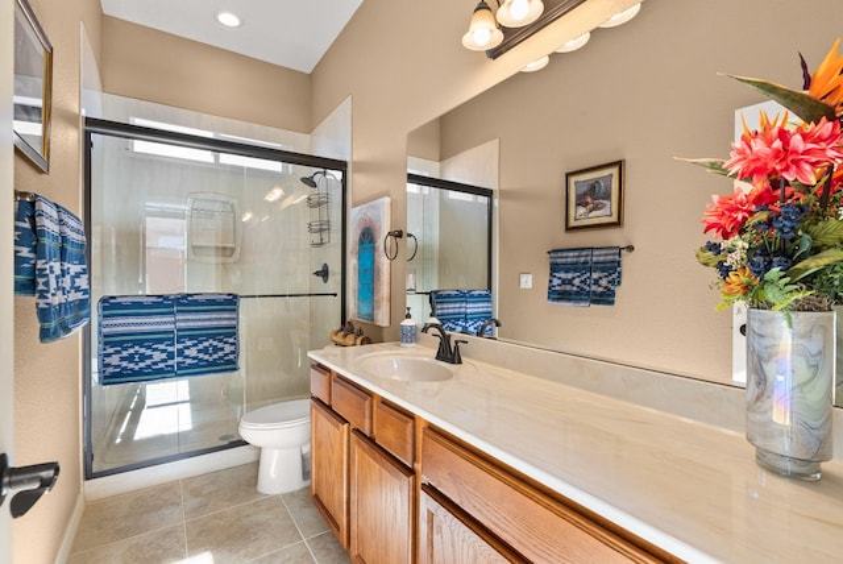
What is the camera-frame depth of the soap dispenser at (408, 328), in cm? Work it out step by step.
Opposite edges: (409, 307), (408, 345)
True size parallel to the image plane: about 20.0 cm
Apparent size = sqrt((409 - 408)^2 + (345 - 307)^2) = 38 px
Focal length: about 380 px
Distance = focal length * true size / apparent size = 380 * 20.0 / 38 = 200.0 cm
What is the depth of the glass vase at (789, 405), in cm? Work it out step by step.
Opposite edges: (796, 311), (796, 478)
True size parallel to the image plane: about 29.3 cm
Apparent size = 478 - 311 = 167 px
Distance = focal length * true size / apparent size = 380 * 29.3 / 167 = 66.7 cm
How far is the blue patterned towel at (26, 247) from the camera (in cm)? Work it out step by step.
Opposite edges: (25, 198), (24, 296)
True size parallel to the image plane: about 26.6 cm
Apparent size = sqrt((25 - 24)^2 + (296 - 198)^2) = 98 px
Distance = focal length * true size / apparent size = 380 * 26.6 / 98 = 103.1 cm
